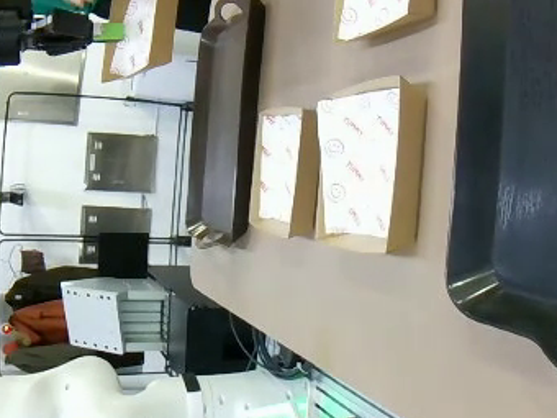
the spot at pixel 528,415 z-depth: 0.344 m.
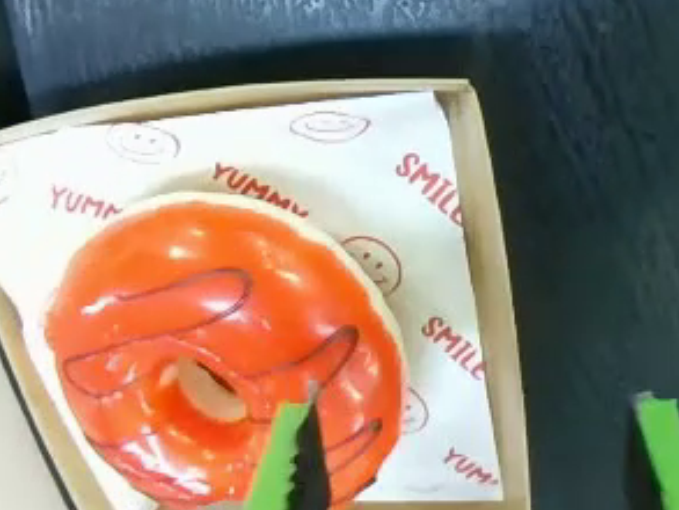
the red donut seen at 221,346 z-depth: 0.187 m.
